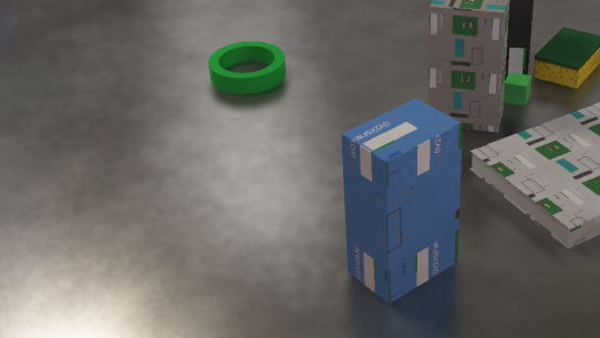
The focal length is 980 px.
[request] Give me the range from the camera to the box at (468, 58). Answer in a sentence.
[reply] The range from the camera to the box at (468, 58) is 1.14m.
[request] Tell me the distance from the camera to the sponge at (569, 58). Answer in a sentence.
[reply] Along the camera's viewing axis, the sponge at (569, 58) is 1.26m out.
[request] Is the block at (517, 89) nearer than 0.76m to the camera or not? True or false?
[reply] false
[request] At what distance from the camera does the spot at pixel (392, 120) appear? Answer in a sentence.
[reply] The spot at pixel (392, 120) has a depth from the camera of 0.91m.
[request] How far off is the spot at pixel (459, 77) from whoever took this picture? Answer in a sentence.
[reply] The distance between the camera and the spot at pixel (459, 77) comes out to 1.16m.
